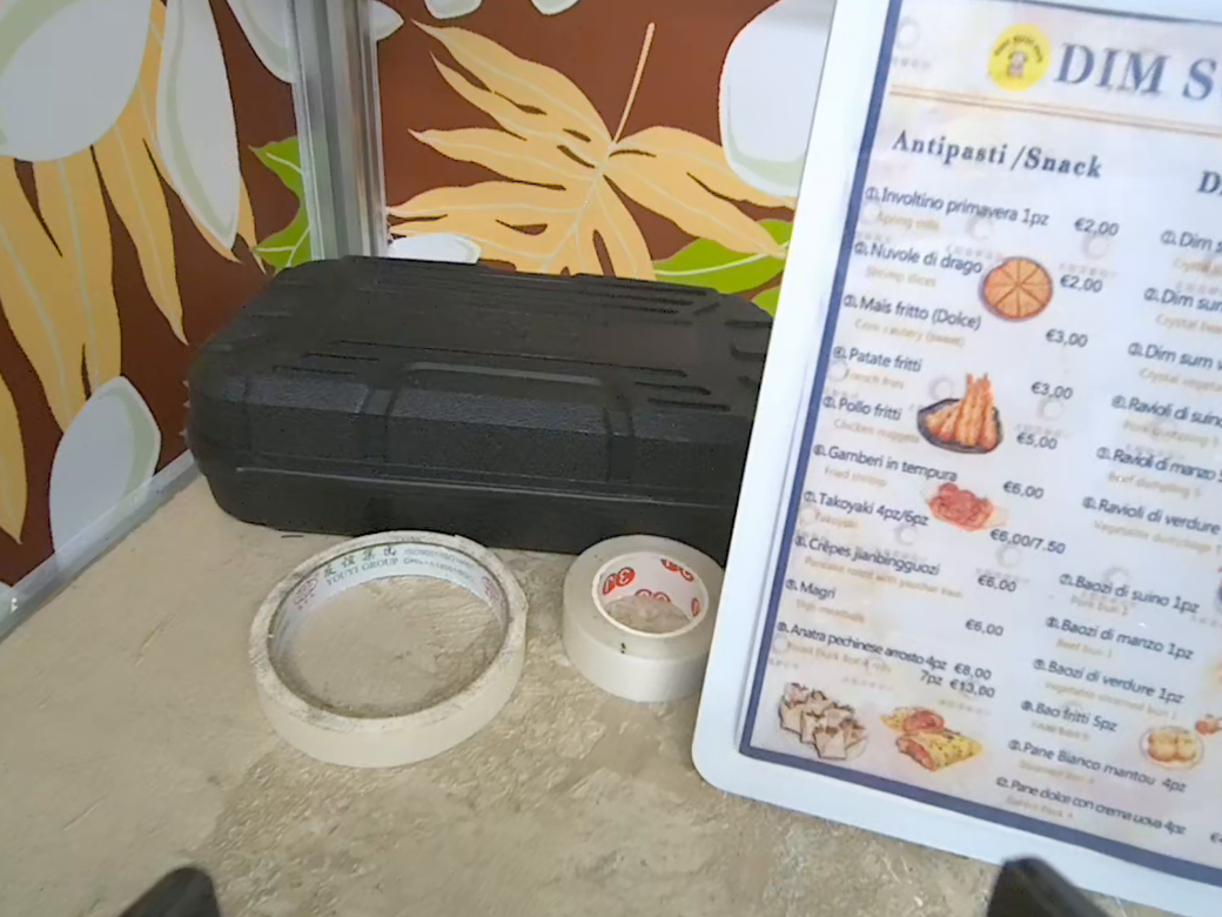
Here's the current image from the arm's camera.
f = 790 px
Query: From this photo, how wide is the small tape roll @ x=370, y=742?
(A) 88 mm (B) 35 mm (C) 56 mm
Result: (A)
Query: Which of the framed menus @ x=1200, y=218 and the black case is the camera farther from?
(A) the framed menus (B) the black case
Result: (B)
